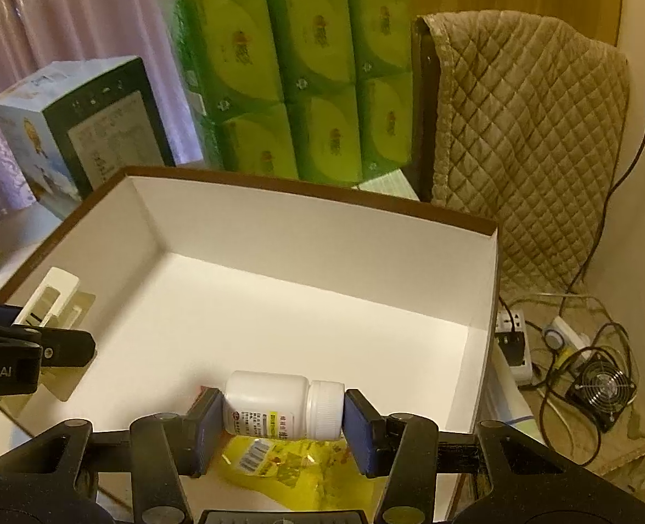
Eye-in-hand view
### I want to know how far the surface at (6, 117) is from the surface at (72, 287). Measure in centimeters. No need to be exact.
40

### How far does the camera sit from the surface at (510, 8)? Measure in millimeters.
481

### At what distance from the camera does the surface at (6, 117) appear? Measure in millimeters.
395

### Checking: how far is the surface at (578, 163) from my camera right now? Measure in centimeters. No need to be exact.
61

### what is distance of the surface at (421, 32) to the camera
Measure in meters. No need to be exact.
0.47

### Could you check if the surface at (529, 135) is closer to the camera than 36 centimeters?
No.

